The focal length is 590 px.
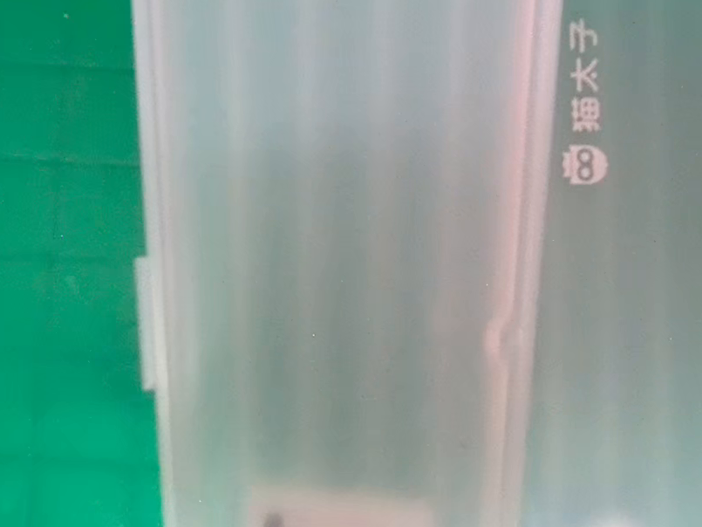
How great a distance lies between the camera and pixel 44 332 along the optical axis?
0.164 meters

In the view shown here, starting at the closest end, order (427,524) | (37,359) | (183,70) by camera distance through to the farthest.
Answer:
(183,70) < (427,524) < (37,359)

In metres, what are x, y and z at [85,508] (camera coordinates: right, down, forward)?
(-0.072, 0.062, 0.160)

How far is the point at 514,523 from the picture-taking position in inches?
5.41

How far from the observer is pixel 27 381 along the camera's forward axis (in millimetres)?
164

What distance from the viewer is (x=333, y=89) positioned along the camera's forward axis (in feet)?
0.383

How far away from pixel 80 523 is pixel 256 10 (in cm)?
13.1

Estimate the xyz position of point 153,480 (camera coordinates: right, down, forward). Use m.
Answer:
(-0.053, 0.055, 0.160)

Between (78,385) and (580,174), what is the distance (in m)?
0.143

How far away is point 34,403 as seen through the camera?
163 mm

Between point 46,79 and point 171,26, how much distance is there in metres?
0.076

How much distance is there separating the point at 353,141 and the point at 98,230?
3.37 inches

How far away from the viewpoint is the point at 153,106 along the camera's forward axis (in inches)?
4.67

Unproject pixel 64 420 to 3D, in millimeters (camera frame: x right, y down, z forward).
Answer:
(-78, 40, 162)

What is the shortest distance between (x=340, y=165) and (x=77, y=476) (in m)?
0.110

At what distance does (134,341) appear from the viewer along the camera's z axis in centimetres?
16.3

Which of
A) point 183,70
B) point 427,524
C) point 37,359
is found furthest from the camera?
point 37,359

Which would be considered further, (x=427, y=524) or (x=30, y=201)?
(x=30, y=201)

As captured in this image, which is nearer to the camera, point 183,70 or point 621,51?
point 183,70

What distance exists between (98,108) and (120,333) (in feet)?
0.194

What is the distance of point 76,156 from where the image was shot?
0.551ft

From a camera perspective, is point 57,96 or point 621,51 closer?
point 621,51

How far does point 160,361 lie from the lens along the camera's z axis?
0.133 m
